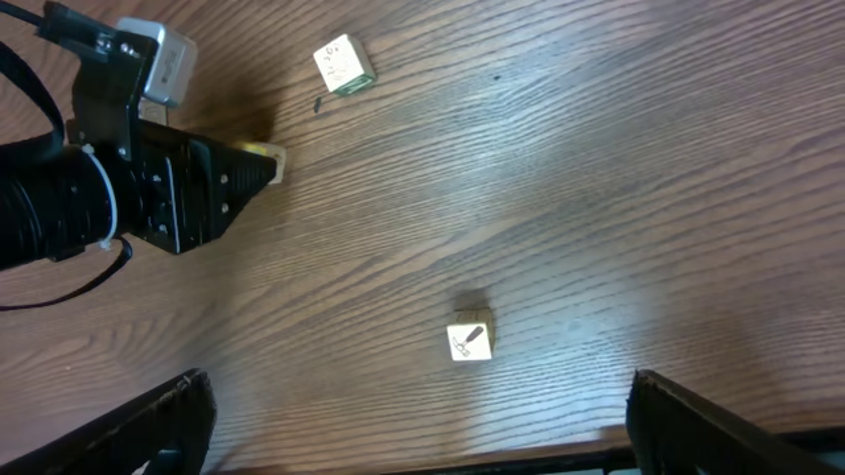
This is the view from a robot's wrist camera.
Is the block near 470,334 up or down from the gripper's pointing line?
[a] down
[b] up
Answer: a
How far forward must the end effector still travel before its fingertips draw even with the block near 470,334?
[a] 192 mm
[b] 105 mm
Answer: a
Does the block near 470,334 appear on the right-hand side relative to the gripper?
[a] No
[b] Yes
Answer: b
